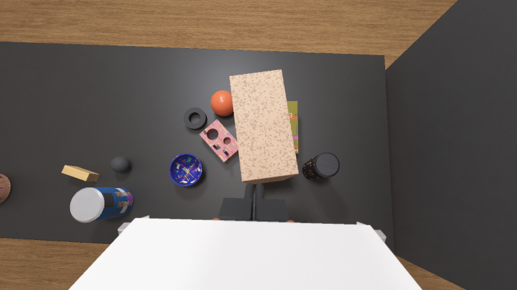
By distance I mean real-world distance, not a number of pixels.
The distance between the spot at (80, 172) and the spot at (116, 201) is 6 inches.
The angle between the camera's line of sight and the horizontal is 78°.
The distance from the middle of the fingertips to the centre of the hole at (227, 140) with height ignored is 6 inches.
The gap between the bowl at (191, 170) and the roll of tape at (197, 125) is 3 inches.
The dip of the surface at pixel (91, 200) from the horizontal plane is 0°.
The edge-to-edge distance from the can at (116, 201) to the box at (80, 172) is 2 inches.
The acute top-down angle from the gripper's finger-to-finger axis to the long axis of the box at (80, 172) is 16°.
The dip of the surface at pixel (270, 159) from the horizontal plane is 0°.
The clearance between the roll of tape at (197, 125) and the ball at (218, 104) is 1 inch.
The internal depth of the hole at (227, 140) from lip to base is 1 inch.
